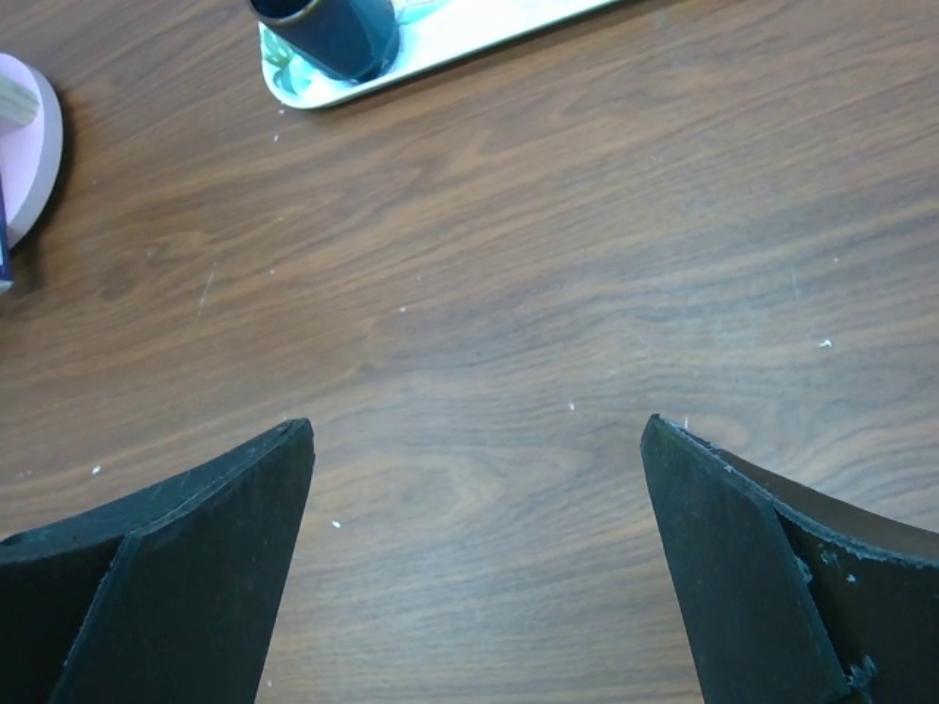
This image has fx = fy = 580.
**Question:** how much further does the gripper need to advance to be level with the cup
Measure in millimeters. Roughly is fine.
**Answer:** Approximately 278 mm

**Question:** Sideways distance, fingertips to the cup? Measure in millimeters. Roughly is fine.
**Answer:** Left by 76 mm

